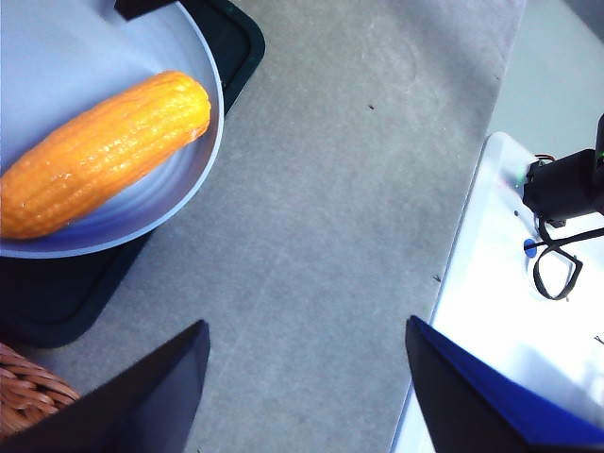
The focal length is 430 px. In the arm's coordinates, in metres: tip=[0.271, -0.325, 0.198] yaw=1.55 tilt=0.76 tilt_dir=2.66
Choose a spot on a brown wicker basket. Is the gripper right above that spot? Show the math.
Brown wicker basket: at (32, 394)
Spot straight below the gripper: (206, 348)
Error right in the image: about -0.083 m
Error up in the image: about -0.021 m
Image right, in the arm's axes = (cos(yaw), sin(yaw)) = (cos(1.55), sin(1.55)) = (0.021, 1.000)
Image up, in the arm's axes = (-sin(yaw), cos(yaw)) = (-1.000, 0.021)
Move = error right * image right + error up * image up = -0.083 * (0.021, 1.000) + (-0.021) * (-1.000, 0.021) = (0.019, -0.083) m
Target = tip + move = (0.271, -0.325) + (0.019, -0.083) = (0.290, -0.408) m
Length of the move = sqrt(0.019^2 + (-0.083)^2) = 0.085 m
Lined up (within 0.02 m)? 0.085 >= 0.02, so no
